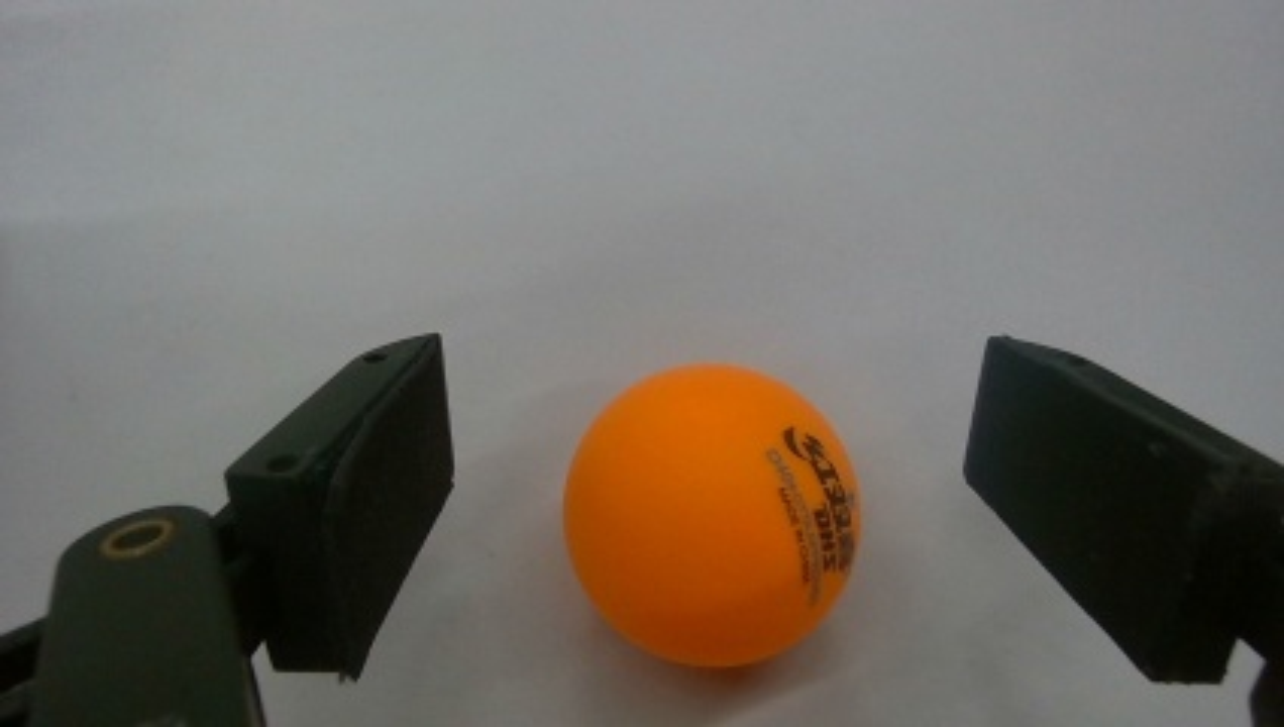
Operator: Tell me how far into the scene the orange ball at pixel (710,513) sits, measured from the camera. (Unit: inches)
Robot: It's about 3.0 inches away.
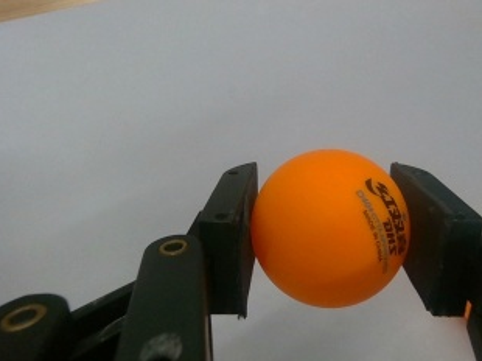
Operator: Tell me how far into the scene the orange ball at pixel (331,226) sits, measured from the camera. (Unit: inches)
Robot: It's about 3.1 inches away.
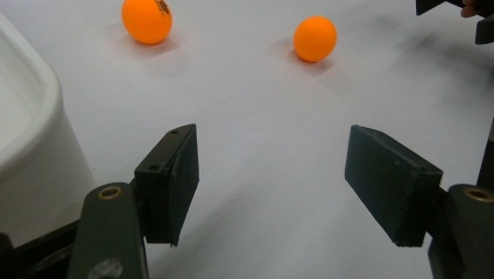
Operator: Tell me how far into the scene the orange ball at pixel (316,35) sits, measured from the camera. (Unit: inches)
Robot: It's about 8.9 inches away.
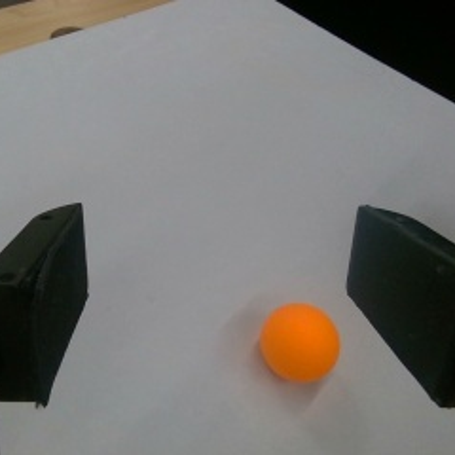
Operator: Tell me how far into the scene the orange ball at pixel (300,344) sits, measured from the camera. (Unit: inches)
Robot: It's about 7.9 inches away.
